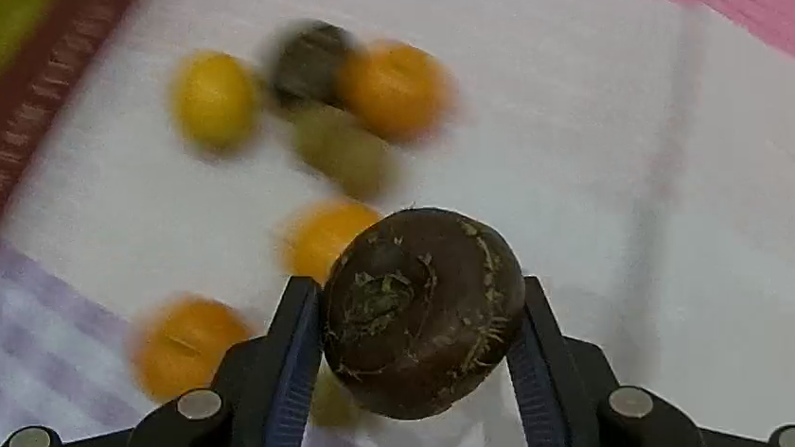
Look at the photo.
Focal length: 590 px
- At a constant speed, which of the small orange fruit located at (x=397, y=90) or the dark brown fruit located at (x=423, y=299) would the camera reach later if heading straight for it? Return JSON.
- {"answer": "the small orange fruit"}
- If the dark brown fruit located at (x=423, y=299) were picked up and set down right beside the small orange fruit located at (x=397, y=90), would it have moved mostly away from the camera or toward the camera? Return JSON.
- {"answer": "away from the camera"}
